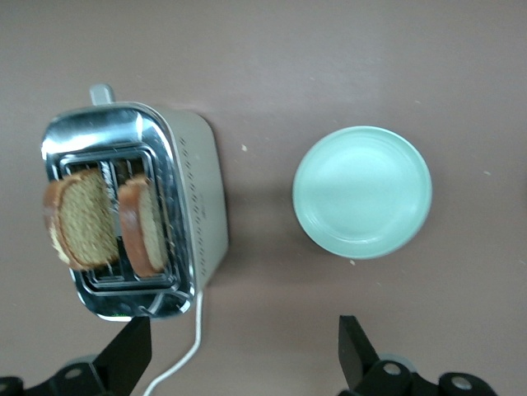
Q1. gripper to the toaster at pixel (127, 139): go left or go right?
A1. Left.

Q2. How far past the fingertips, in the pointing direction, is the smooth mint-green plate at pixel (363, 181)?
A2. 33 centimeters.

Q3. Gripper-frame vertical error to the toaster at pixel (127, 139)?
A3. Up: 11 centimeters.

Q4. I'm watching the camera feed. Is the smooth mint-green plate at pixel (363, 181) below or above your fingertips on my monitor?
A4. Above.

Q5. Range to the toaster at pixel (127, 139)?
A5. 33 centimeters.

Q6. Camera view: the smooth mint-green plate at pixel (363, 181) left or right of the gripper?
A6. Right.

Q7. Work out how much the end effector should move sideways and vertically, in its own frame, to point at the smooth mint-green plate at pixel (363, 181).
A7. Right: 16 centimeters and up: 6 centimeters.

